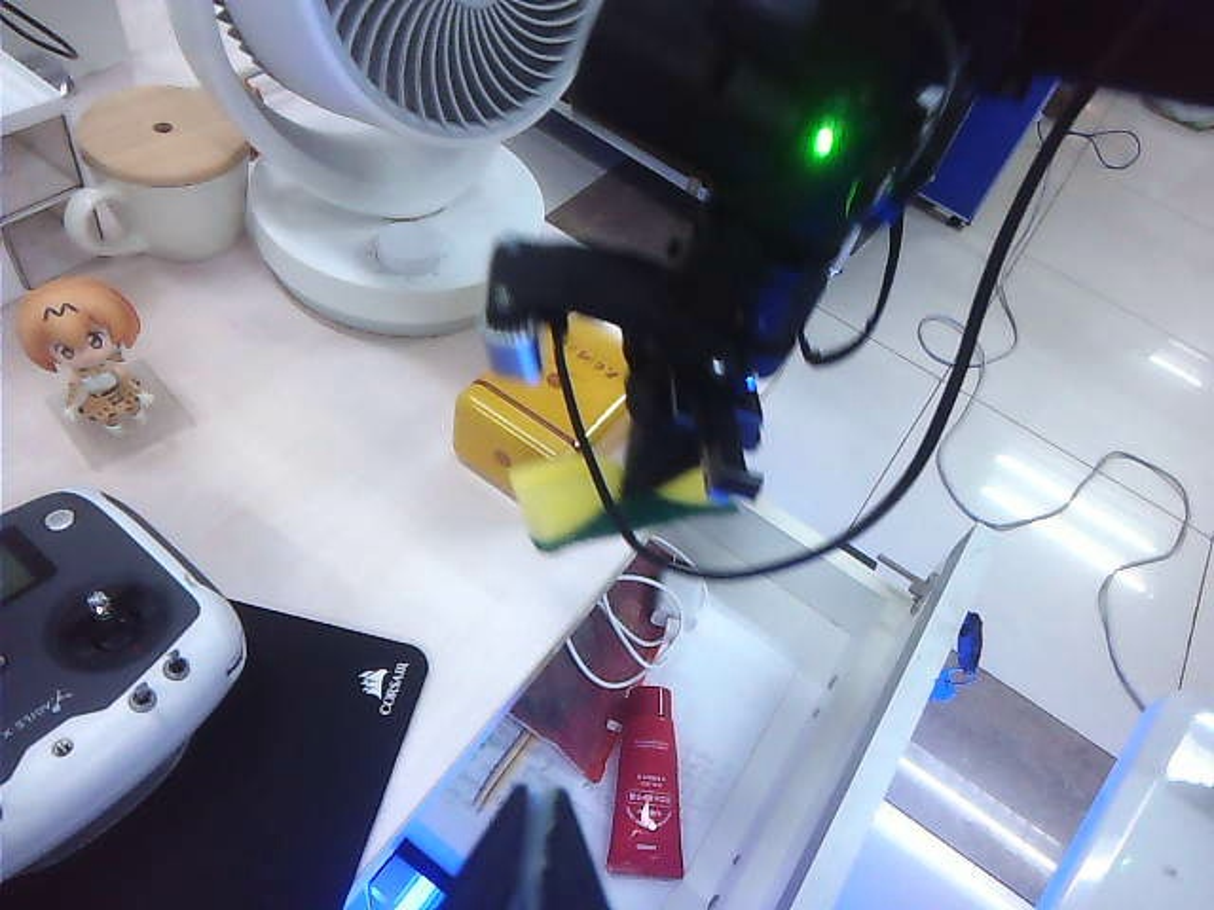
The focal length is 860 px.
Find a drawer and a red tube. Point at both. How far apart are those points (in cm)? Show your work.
Drawer: at (864, 742), depth ≈ 53.8 cm
Red tube: at (649, 806), depth ≈ 59.2 cm
Offset in the image plane ≈ 14.6 cm
Depth offset = 59.2 - 53.8 = 5.4 cm
Straight-line distance = √(offset in the image plane² + depth offset²) = √(14.6² + 5.4²) = 15.6 cm
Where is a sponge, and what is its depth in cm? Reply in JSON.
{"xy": [590, 497], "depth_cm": 39.5}
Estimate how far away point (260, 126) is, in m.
0.521
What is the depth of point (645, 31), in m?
0.281
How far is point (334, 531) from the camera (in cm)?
50.5
